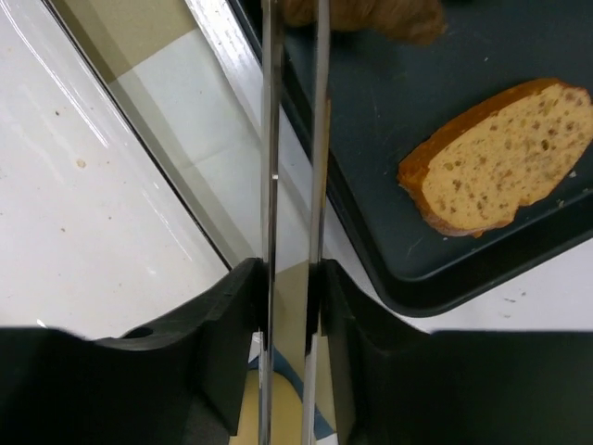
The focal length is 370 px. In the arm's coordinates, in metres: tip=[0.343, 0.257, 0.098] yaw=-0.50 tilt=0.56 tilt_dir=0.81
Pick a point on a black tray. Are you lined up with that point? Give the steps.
Black tray: at (396, 92)
Spot straight below the gripper: (276, 215)
Offset right in the image ~ 0.071 m
Offset up in the image ~ 0.068 m
Image right, in the arm's axes = (cos(yaw), sin(yaw)) = (cos(-0.50), sin(-0.50)) = (0.878, -0.479)
Image up, in the arm's axes = (-sin(yaw), cos(yaw)) = (0.479, 0.878)
Move = offset right * image right + offset up * image up = 0.071 * (0.878, -0.479) + 0.068 * (0.479, 0.878) = (0.095, 0.026) m
Target = tip + move = (0.343, 0.257) + (0.095, 0.026) = (0.438, 0.283) m
Distance to move = sqrt(0.095**2 + 0.026**2) = 0.098 m
Lined up (within 0.02 m)? 0.098 >= 0.02, so no
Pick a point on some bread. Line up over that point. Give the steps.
Bread: at (501, 157)
Spot straight below the gripper: (276, 215)
Offset right in the image ~ 0.129 m
Offset up in the image ~ 0.033 m
Image right, in the arm's axes = (cos(yaw), sin(yaw)) = (cos(-0.50), sin(-0.50)) = (0.878, -0.479)
Image up, in the arm's axes = (-sin(yaw), cos(yaw)) = (0.479, 0.878)
Move = offset right * image right + offset up * image up = 0.129 * (0.878, -0.479) + 0.033 * (0.479, 0.878) = (0.129, -0.033) m
Target = tip + move = (0.343, 0.257) + (0.129, -0.033) = (0.472, 0.224) m
Distance to move = sqrt(0.129**2 + (-0.033)**2) = 0.133 m
Lined up before the move (within 0.02 m)? 0.133 >= 0.02, so no
